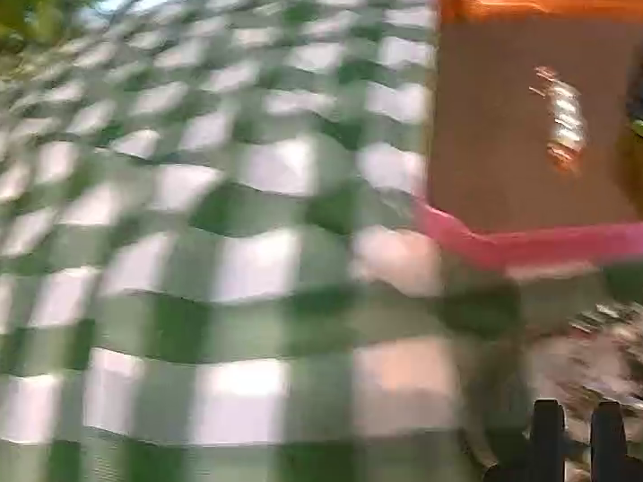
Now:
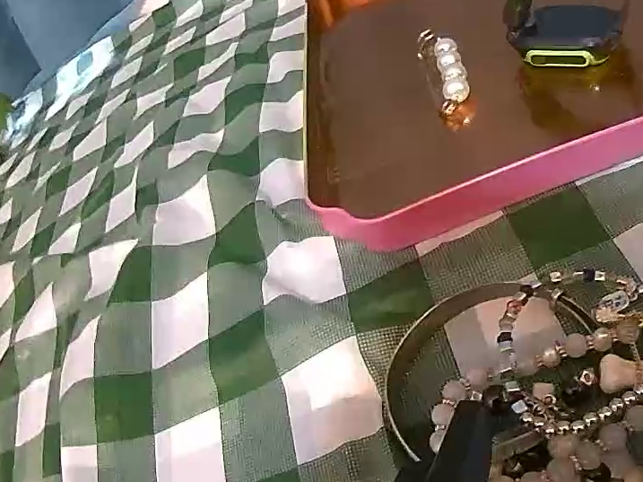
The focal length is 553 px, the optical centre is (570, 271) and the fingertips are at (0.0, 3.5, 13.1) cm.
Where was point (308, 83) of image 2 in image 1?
[435, 84]
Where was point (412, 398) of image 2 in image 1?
[492, 408]
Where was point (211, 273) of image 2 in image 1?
[295, 230]
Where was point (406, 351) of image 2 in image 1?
[492, 365]
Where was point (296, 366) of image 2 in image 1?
[372, 345]
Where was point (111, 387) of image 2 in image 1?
[164, 305]
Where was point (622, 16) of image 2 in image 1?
out of view
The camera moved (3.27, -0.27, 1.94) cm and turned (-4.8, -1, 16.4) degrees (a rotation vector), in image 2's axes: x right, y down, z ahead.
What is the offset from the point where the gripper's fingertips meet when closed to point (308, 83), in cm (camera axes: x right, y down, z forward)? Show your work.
Same point in image 1: (435, 84)
Lens distortion: too large to triangulate
Depth ≈ 23.6 cm
Right of the camera ≈ -12.7 cm
Down from the camera ≈ -9.1 cm
From the fingertips = (right, down, depth) − fingertips = (-12.7, -9.1, 23.6) − (0.0, 3.5, 13.1) = (-12.7, -12.6, 10.5) cm
Between the fingers? no
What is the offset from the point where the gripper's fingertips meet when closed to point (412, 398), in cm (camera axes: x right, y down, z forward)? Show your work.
Same point in image 1: (492, 408)
Lens distortion: small
Without the rotation = (492, 408) rotated by (4.8, 1, -16.4) degrees = (538, 375)
Shift in x = 538 − 412 = 126 px
Pixels from centre = 538 − 570 = -32 px
Depth = (focal length × move right − pixels from centre × move ahead) / shift = (553 × 3.27 − (-32) × 1.94) / 126 = (1808.31 − (-62.08)) / 126 = 1870.39 / 126 = 14.8 cm
Right of the camera ≈ -4.4 cm
Down from the camera ≈ 3.5 cm
From the fingertips = (right, down, depth) − fingertips = (-4.4, 3.5, 14.8) − (0.0, 3.5, 13.1) = (-4.4, 0.0, 1.7) cm
Between the fingers? no
